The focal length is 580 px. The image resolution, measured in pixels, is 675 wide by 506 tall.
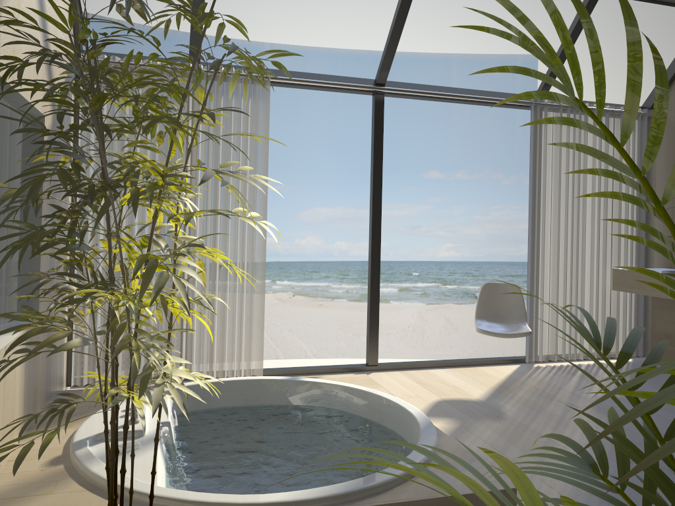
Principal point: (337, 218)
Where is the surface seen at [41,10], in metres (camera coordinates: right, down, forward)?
(-1.34, -0.94, 2.65)

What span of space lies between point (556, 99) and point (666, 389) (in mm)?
473

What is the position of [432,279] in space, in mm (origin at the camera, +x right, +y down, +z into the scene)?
(2435, 1561, 14917)

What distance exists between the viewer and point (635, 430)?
315cm

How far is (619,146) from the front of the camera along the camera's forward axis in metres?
0.60

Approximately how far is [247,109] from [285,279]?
10.9m

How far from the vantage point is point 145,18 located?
1665 mm

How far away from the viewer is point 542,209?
15.1ft

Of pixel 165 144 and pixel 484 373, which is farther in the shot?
pixel 484 373

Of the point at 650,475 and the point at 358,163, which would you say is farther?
the point at 358,163

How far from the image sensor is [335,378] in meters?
3.59

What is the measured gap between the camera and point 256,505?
1901 millimetres

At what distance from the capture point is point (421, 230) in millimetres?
14921

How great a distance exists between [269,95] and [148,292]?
2829 millimetres

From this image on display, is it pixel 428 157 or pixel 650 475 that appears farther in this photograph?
pixel 428 157

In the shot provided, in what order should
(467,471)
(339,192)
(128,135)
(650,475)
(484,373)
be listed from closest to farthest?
(650,475), (467,471), (128,135), (484,373), (339,192)

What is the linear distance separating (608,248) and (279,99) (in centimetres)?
1088

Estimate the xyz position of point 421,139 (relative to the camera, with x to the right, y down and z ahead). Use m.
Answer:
(2.15, -2.01, 14.94)

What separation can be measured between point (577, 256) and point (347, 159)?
10.4 m

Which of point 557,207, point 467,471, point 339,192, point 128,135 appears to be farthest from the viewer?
point 339,192

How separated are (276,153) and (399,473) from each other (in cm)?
1271

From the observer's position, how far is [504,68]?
72cm

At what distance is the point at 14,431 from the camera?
2359 mm
